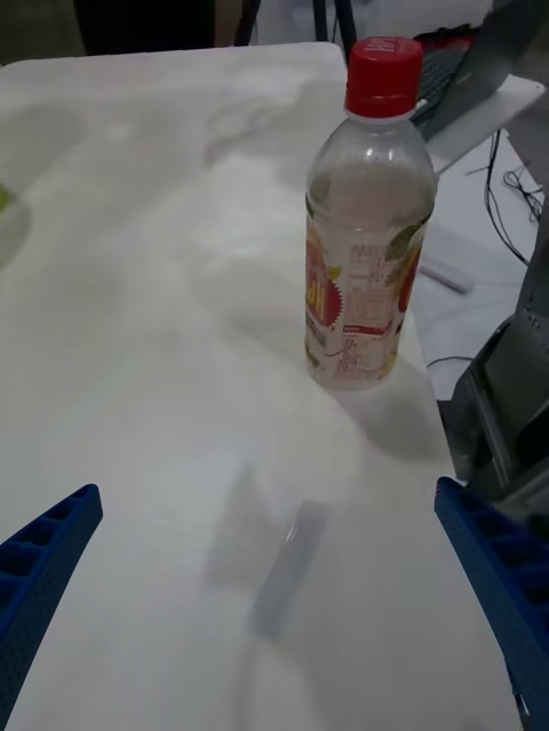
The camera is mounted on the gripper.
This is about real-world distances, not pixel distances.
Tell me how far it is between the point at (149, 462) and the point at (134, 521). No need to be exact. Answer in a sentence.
A string stretched from the point at (149, 462) to the point at (134, 521) would measure 4 centimeters.

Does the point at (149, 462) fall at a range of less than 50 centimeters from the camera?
Yes

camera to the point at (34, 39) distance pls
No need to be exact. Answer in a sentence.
Along the camera's viewing axis, the point at (34, 39) is 246 centimeters out.

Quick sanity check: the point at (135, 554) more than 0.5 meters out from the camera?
No

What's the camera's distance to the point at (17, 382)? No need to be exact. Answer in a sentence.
The z-distance from the camera to the point at (17, 382) is 36 centimeters.

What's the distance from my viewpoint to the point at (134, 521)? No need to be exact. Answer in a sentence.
The camera sees the point at (134, 521) at a depth of 28 centimeters.

